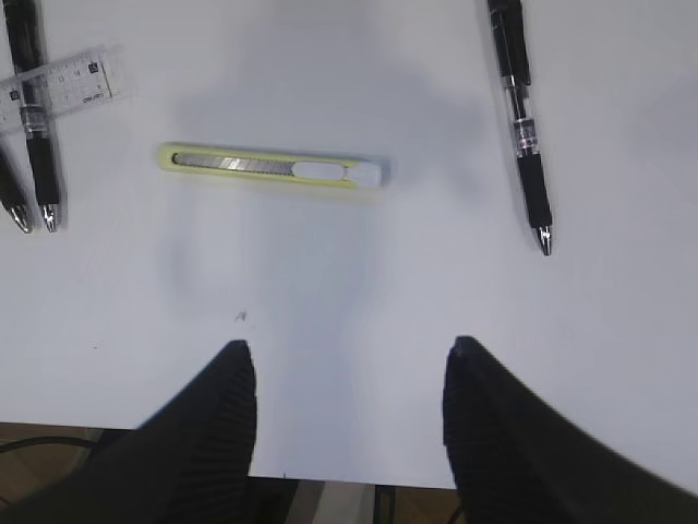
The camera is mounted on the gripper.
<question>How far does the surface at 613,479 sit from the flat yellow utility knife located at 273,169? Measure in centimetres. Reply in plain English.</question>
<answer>The vector from the flat yellow utility knife located at 273,169 to the surface at 613,479 has a length of 25.0 cm.</answer>
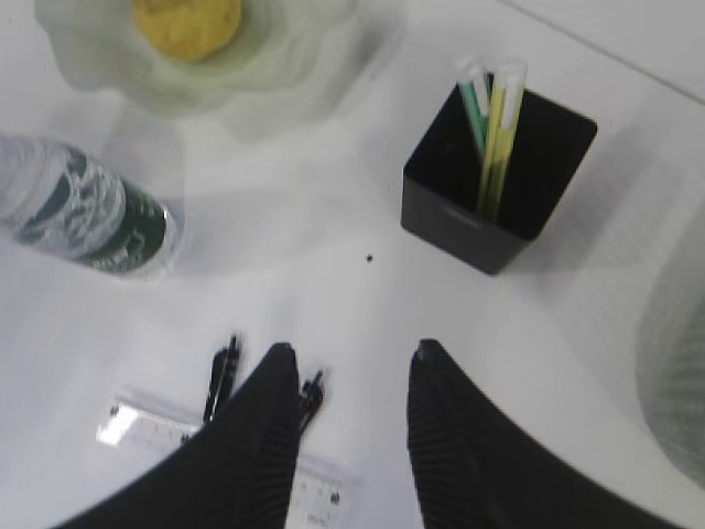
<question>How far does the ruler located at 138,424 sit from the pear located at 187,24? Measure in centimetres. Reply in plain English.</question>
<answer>The vector from the pear located at 187,24 to the ruler located at 138,424 has a length of 26.9 cm.</answer>
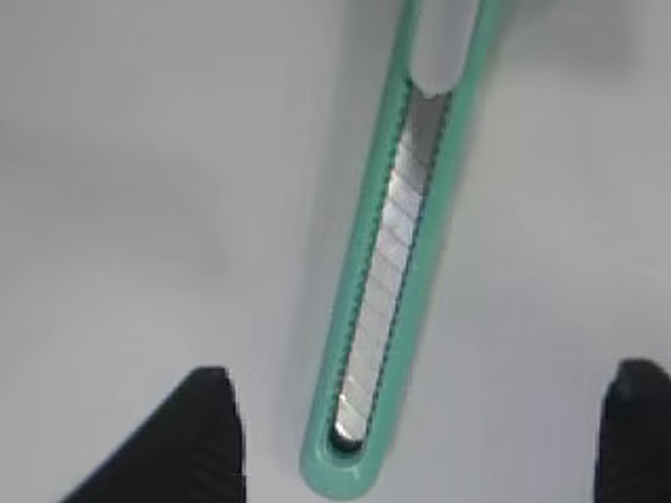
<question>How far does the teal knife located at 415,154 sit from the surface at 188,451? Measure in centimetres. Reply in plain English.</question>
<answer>The vector from the surface at 188,451 to the teal knife located at 415,154 has a length of 9.0 cm.</answer>
